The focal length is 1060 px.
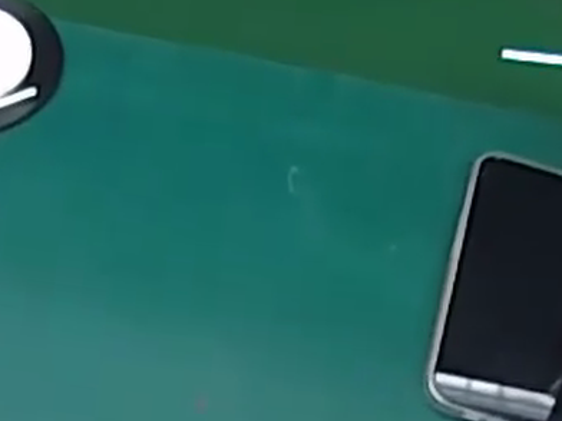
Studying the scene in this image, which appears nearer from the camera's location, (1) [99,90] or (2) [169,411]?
(2) [169,411]

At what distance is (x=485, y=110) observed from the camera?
1.927 ft

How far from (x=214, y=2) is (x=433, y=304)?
0.319m

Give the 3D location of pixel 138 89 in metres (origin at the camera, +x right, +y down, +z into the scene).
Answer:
(-0.076, -0.064, 0.558)

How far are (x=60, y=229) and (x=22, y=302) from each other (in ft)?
0.143

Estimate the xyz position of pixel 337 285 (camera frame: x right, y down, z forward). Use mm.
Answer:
(27, 36, 512)

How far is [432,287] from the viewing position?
515 mm

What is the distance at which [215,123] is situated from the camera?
555 millimetres

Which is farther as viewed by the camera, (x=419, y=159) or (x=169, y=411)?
(x=419, y=159)

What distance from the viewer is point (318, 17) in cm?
74.5

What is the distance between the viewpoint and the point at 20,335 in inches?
18.55

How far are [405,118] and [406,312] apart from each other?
0.115 metres

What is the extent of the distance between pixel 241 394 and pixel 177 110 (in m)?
0.160

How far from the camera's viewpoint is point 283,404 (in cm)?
47.6

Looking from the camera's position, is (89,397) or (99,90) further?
(99,90)

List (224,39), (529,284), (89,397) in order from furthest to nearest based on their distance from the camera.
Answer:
(224,39), (529,284), (89,397)

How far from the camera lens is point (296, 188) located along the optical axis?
1.766ft

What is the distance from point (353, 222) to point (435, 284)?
1.98 inches

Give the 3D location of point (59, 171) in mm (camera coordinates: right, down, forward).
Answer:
(-111, -20, 525)

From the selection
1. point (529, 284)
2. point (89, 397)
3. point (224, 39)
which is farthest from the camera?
point (224, 39)

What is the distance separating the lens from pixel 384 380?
0.487m

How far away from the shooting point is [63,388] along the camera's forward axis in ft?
1.513

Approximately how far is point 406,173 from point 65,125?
0.177 metres
